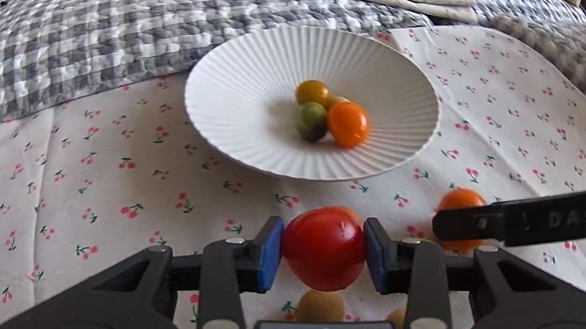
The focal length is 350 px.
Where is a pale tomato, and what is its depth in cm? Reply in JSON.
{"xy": [320, 305], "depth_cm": 17.7}
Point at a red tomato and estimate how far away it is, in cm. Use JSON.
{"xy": [324, 249], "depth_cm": 12.9}
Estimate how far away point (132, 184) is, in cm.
24.5
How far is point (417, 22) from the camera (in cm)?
43.7
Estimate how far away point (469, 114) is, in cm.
35.5
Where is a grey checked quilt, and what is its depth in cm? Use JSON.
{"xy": [92, 23], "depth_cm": 32.0}
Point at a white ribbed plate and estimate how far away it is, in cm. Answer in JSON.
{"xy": [244, 70], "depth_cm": 32.7}
